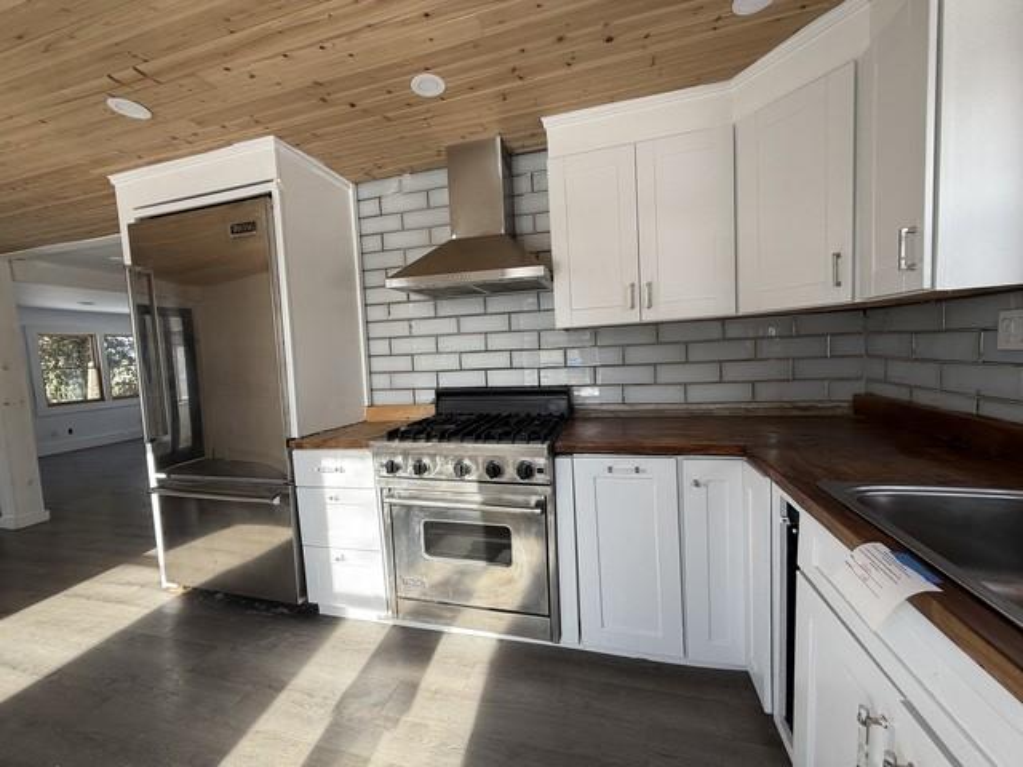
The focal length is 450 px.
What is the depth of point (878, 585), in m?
0.81
